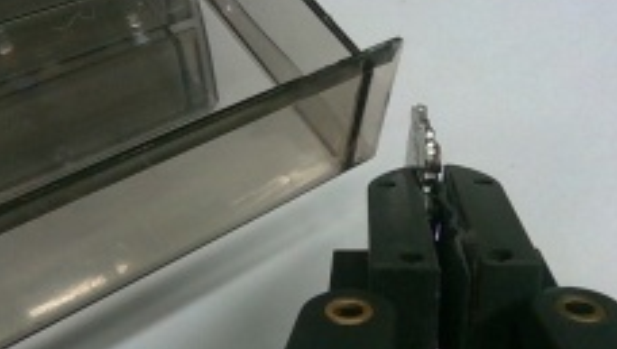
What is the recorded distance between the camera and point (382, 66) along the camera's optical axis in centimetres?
9.0

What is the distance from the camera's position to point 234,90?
21.5 centimetres

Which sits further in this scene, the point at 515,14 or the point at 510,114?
the point at 515,14

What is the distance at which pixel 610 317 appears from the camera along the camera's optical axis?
0.067 metres

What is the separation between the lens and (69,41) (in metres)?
0.162

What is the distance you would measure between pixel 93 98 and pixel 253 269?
0.067 metres

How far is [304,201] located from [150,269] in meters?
0.092

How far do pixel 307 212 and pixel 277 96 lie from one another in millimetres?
106

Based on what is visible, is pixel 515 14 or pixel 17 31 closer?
pixel 17 31

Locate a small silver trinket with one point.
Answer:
[423,136]

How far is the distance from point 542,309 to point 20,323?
74 millimetres

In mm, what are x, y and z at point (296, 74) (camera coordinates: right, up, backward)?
(-2, 18, -111)

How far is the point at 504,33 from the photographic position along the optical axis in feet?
0.785

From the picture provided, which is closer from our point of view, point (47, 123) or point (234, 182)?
point (234, 182)

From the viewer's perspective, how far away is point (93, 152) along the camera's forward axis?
7.52 inches

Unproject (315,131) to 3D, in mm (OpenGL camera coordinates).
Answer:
(1, 7, -93)

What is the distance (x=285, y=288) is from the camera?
0.169 meters

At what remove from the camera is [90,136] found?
186 mm
